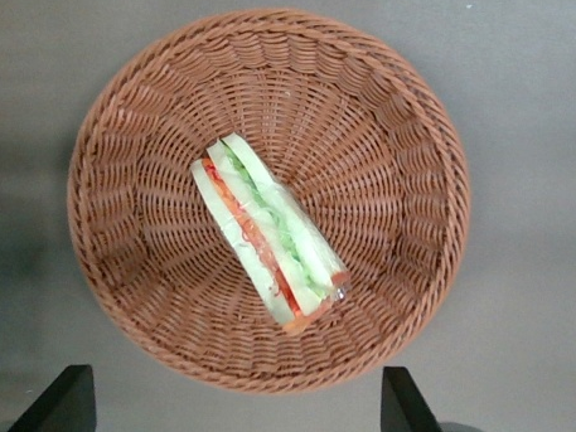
Question: Depth of point (430, 275) from the viewer?
Answer: ~14.6 inches

Question: Please verify whether the lens is less than 8 inches from point (136, 209). Yes or no?
Answer: No

Question: I'd like the distance from the camera to point (28, 282).
Answer: ~17.0 inches

